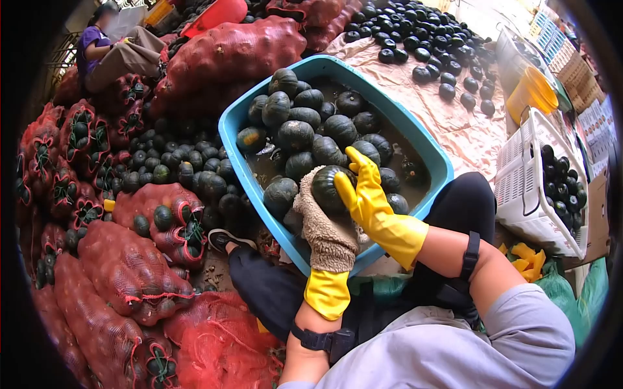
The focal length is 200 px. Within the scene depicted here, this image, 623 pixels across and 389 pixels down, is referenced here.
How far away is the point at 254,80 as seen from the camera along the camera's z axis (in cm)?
84.9

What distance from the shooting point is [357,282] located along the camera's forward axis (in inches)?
19.37

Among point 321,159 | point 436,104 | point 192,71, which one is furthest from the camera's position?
point 436,104

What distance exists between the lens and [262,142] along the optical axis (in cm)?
59.5

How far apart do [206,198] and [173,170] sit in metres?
0.234

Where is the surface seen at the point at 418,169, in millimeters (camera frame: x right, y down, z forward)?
(277, -59, 501)

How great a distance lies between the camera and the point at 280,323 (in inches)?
12.42

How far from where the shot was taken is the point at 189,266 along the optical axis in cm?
64.1

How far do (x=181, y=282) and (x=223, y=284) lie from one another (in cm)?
19.7

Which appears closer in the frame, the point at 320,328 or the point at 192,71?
the point at 320,328

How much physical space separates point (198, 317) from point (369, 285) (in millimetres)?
654

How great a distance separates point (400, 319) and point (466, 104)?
102.3 cm

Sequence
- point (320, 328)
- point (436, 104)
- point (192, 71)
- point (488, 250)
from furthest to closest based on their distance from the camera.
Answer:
point (436, 104)
point (192, 71)
point (320, 328)
point (488, 250)

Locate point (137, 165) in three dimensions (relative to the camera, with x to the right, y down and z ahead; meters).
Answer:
(-0.900, -0.126, 0.684)

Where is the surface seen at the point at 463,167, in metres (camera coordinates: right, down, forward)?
(0.617, -0.100, 0.682)

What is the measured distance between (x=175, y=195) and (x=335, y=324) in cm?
75.4

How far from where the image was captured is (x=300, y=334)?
0.285 m

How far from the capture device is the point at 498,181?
2.020 ft

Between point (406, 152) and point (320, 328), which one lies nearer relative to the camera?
point (320, 328)

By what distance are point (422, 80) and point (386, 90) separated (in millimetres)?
227

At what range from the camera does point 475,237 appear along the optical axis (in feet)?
0.832

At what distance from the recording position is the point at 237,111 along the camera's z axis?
0.564 m
